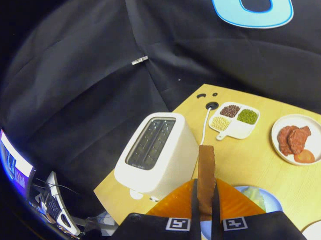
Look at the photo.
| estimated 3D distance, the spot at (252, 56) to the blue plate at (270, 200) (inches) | 22 |
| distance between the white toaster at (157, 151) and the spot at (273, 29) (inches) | 22 |
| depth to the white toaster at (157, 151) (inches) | 11 |
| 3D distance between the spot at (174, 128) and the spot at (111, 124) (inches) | 25 |
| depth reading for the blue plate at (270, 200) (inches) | 8 |
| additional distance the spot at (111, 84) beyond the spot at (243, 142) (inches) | 16 |
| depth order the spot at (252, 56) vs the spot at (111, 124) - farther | spot at (111, 124) |
